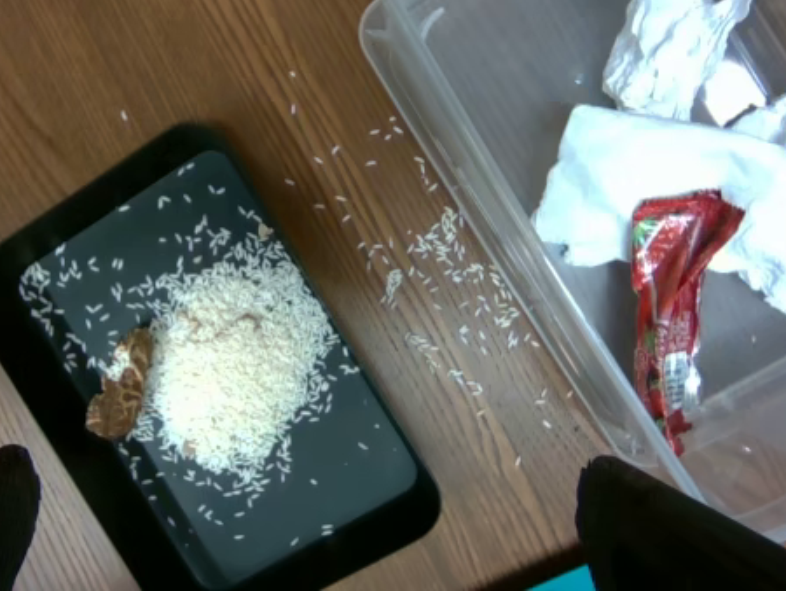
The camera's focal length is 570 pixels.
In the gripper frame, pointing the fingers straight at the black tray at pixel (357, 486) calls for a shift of 0.03m to the right and 0.20m down.
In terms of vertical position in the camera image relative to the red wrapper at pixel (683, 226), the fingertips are further down.
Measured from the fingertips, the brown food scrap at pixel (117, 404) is 0.28m away.
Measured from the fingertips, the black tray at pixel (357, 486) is 0.28m away.
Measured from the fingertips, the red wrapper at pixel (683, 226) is 0.29m away.
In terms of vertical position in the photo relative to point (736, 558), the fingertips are further up.
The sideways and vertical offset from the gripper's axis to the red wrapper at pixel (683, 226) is 0.20m to the right and 0.03m down.
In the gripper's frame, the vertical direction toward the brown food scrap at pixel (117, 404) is down.
